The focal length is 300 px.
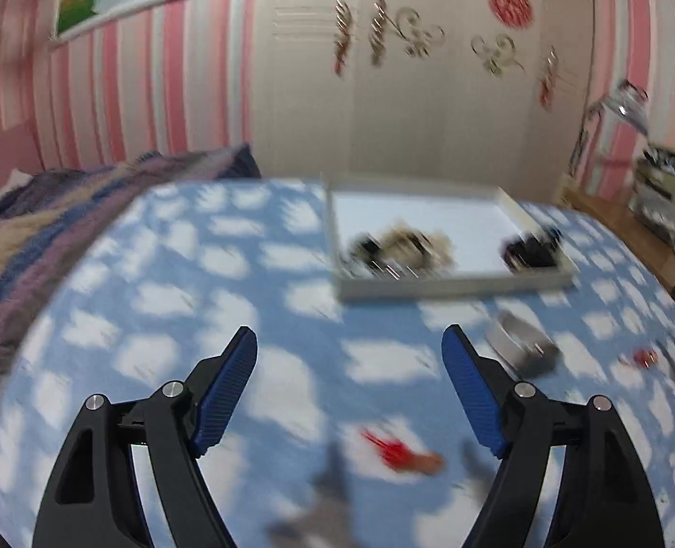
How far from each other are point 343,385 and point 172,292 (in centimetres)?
19.4

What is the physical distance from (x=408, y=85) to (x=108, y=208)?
4.055 feet

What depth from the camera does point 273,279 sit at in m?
0.301

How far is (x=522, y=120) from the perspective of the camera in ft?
3.276

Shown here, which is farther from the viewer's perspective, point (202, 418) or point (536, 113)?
point (536, 113)

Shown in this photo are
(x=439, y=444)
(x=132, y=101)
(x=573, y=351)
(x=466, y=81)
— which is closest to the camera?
(x=439, y=444)

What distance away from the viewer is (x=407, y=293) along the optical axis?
0.285 meters

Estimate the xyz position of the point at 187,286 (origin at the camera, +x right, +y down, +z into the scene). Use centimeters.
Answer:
(-15.6, 1.5, 28.2)

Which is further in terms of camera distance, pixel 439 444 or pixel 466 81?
pixel 466 81

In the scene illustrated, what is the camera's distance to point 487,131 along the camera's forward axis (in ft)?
3.444

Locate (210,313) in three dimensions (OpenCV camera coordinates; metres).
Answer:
(-0.119, 0.038, 0.258)

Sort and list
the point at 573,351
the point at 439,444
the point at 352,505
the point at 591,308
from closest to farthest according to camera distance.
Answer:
1. the point at 352,505
2. the point at 439,444
3. the point at 573,351
4. the point at 591,308

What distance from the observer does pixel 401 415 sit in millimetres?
197

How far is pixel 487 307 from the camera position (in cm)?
29.0

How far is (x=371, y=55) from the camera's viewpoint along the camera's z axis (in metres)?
0.869

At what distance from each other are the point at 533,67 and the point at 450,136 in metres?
0.548

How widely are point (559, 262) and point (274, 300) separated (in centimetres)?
38.1

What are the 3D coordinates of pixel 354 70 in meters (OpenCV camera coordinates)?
(0.059, -0.749, 0.910)

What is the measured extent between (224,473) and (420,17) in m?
1.303

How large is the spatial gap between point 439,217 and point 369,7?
3.029 ft

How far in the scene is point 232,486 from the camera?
146 millimetres

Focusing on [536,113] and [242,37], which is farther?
[242,37]

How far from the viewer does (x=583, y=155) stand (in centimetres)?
88.3
